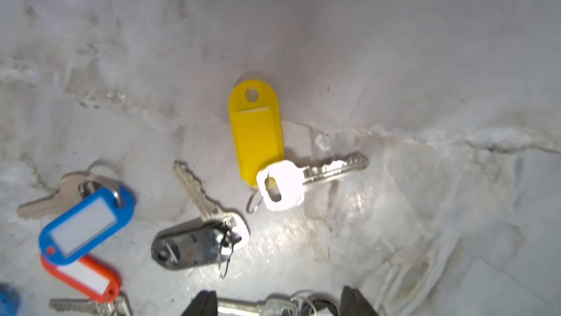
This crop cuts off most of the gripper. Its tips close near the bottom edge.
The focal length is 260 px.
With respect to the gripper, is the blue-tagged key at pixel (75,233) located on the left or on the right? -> left
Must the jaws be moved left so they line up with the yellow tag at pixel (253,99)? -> yes
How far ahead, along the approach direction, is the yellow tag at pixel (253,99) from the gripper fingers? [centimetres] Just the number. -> 5.1
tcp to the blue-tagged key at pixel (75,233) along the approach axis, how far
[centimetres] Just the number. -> 3.7
